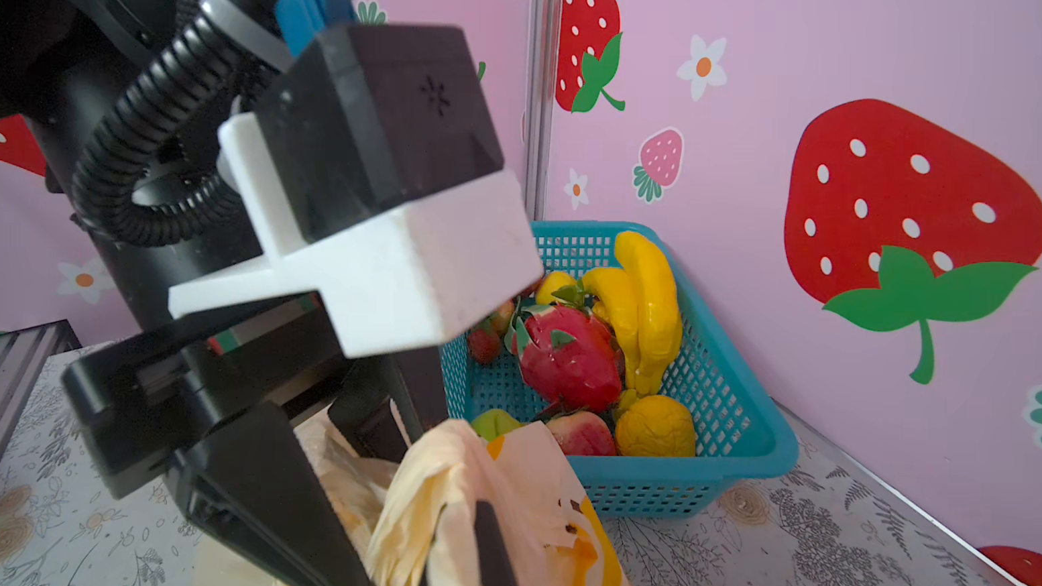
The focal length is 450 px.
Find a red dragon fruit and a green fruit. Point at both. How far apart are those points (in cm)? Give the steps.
Red dragon fruit: at (562, 344), depth ≈ 40.8 cm
Green fruit: at (491, 422), depth ≈ 37.4 cm
Gap across the image ≈ 8.7 cm
Depth gap = 40.8 − 37.4 = 3.4 cm
Total distance = √(gap across the image² + depth gap²) = √(8.7² + 3.4²) = 9.3 cm
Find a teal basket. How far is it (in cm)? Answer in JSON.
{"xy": [745, 433], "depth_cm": 33.5}
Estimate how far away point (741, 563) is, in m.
0.342
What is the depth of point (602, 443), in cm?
37.4
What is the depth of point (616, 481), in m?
0.286
